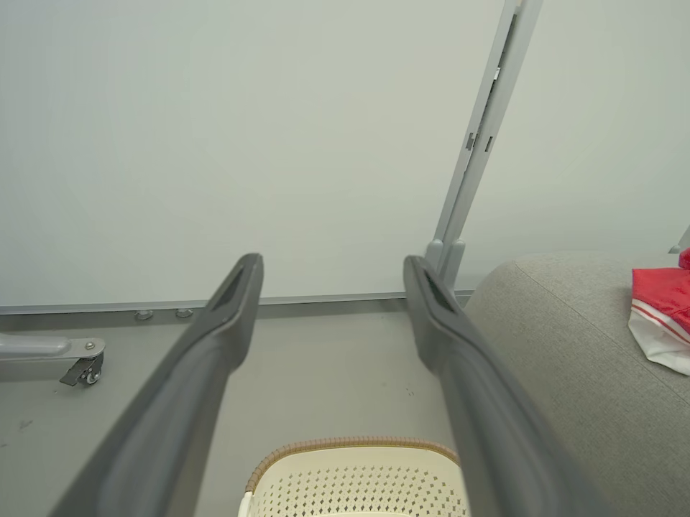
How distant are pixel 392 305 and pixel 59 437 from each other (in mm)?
784

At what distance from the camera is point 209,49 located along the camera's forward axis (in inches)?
20.98

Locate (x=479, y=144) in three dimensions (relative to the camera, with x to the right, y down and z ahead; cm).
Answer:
(29.8, -25.3, 78.7)

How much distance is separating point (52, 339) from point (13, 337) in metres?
0.059

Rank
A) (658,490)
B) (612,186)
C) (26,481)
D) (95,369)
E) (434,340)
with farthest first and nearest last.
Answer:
1. (612,186)
2. (95,369)
3. (26,481)
4. (658,490)
5. (434,340)

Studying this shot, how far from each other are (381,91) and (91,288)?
2.252ft

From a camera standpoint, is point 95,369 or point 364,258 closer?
point 95,369

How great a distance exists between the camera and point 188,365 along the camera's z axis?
6.8 cm

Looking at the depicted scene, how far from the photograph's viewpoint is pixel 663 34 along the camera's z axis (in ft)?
2.552

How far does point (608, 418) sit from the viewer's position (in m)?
0.432

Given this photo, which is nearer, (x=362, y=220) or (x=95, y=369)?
(x=95, y=369)

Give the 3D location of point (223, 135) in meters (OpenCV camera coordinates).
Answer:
(-0.215, -0.219, 0.605)

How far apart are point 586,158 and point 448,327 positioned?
103.5cm

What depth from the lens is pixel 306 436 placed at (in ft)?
2.030

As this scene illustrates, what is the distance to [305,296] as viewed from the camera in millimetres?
846

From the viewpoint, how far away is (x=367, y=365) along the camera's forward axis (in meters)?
0.792

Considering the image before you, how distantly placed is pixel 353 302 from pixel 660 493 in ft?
2.309

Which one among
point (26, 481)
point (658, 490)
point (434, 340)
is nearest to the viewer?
point (434, 340)

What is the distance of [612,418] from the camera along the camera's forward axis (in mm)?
429

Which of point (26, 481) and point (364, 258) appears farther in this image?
point (364, 258)

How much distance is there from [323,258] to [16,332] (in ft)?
2.174

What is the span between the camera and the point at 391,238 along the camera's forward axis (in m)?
0.836

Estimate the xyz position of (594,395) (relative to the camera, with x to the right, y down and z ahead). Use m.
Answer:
(0.310, 0.170, 0.451)
